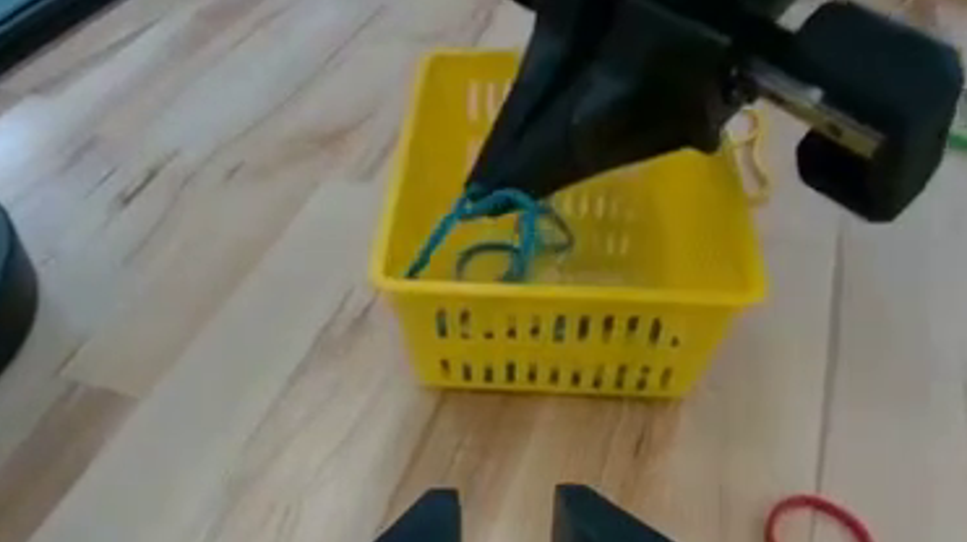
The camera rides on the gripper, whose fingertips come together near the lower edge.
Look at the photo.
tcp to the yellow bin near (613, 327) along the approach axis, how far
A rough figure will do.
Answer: 147 mm
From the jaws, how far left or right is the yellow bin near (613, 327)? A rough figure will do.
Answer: Right: 43 mm
